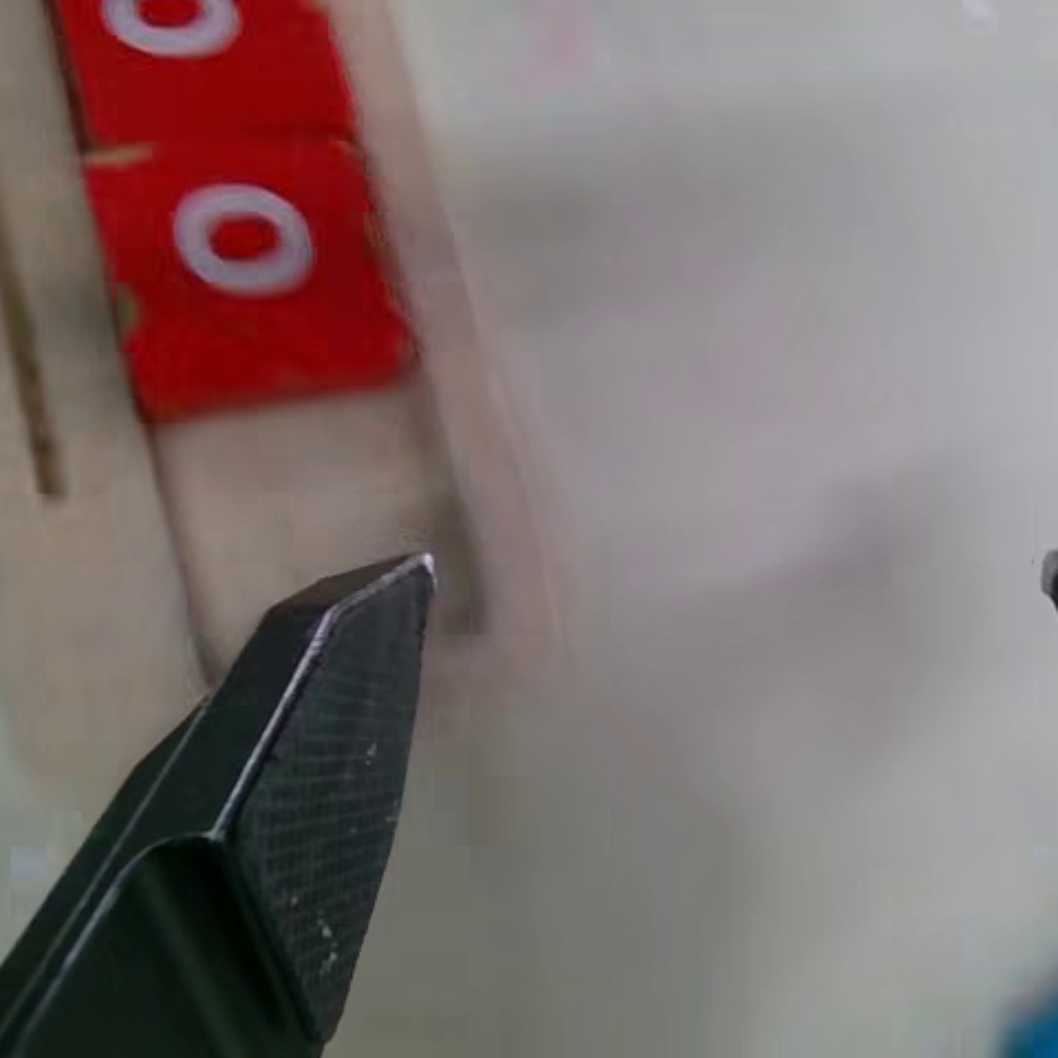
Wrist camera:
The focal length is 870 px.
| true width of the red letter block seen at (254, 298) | 3.0 centimeters |
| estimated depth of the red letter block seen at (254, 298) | 10.3 centimeters |
